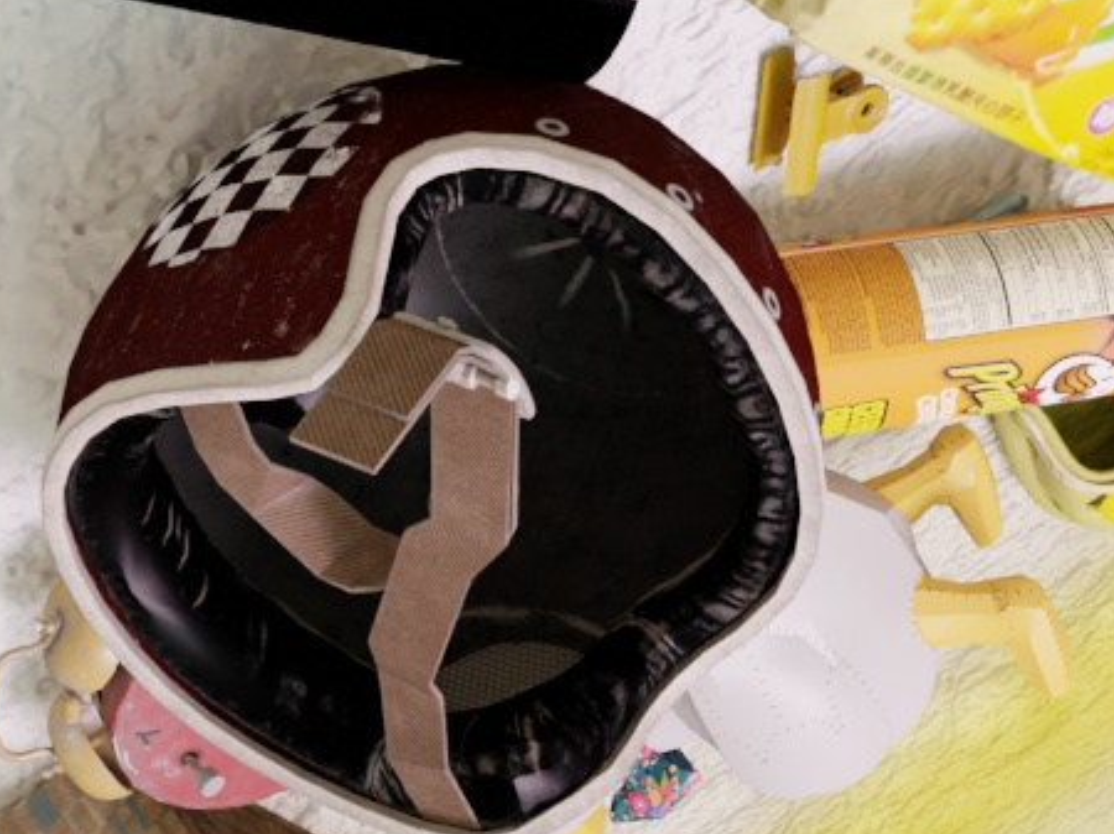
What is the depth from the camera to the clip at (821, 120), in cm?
82.4
